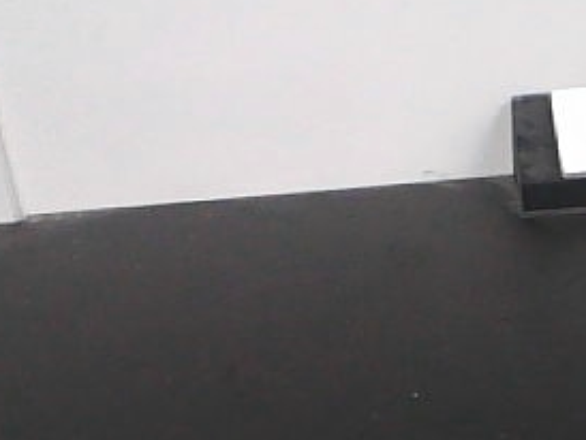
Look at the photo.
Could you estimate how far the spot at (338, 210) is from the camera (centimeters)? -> 84.3
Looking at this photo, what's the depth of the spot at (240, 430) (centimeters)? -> 56.2
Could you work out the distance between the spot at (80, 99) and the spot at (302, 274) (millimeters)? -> 265
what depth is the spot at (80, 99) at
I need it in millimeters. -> 884
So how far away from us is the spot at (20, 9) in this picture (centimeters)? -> 86.1
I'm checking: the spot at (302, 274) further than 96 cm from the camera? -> nope
